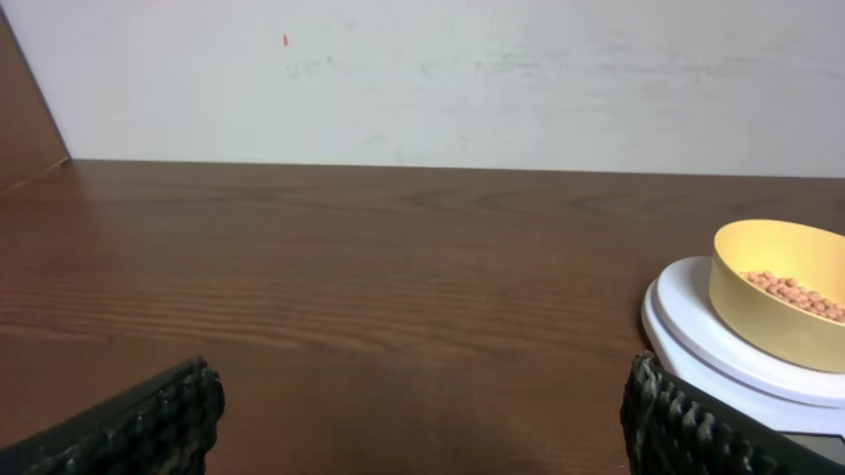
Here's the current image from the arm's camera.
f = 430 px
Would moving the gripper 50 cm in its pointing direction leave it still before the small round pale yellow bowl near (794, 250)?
no

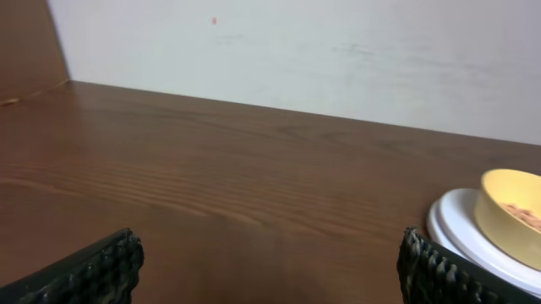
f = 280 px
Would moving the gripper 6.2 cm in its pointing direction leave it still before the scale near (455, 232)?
yes

